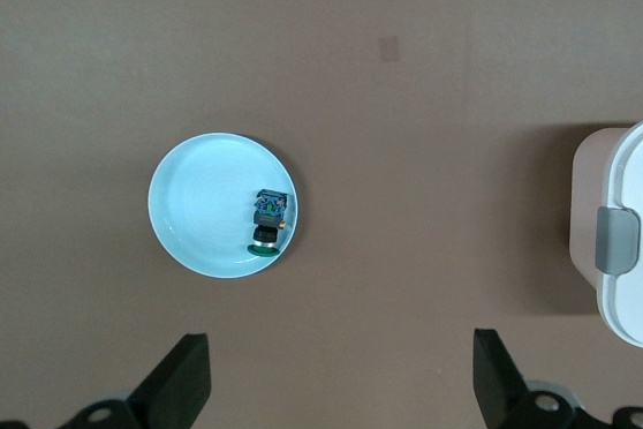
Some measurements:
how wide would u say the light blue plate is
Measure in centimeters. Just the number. 18.3
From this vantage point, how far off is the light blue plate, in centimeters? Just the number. 56.3
